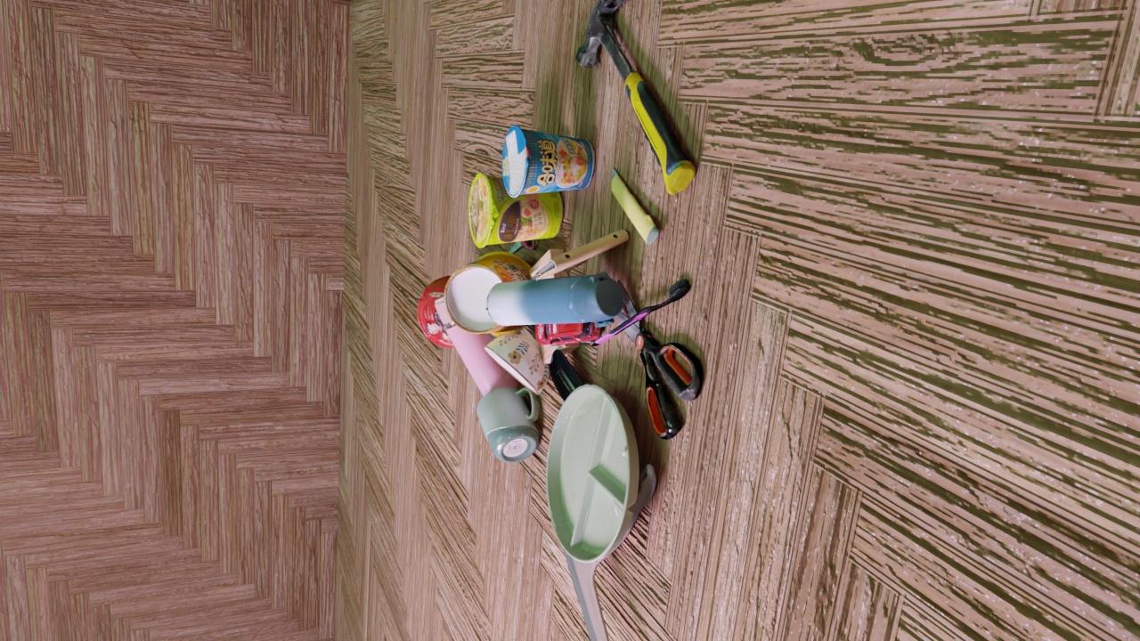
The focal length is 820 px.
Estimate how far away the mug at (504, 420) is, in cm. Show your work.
Opposite edges: (508, 387), (508, 462)
Real size across the line of sight ≈ 12.5 cm
Size in the image = 462 − 387 = 75 px
Depth = focal length × real size / size in the image = 820 × 12.5 / 75 = 136.7 cm
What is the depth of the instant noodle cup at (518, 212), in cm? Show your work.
Opposite edges: (467, 210), (563, 210)
Real size across the line of sight ≈ 14.7 cm
Size in the image = 563 − 467 = 96 px
Depth = focal length × real size / size in the image = 820 × 14.7 / 96 = 125.6 cm
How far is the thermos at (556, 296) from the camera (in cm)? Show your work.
Opposite edges: (486, 301), (625, 298)
Real size across the line of sight ≈ 18.7 cm
Size in the image = √((625 − 486)² + (301 − 298)²) = 139 px
Depth = focal length × real size / size in the image = 820 × 18.7 / 139 = 110.3 cm
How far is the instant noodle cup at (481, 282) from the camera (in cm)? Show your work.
Opposite edges: (506, 252), (463, 328)
Real size across the line of sight ≈ 13.9 cm
Size in the image = √((506 − 463)² + (328 − 252)²) = 87 px
Depth = focal length × real size / size in the image = 820 × 13.9 / 87 = 131.0 cm
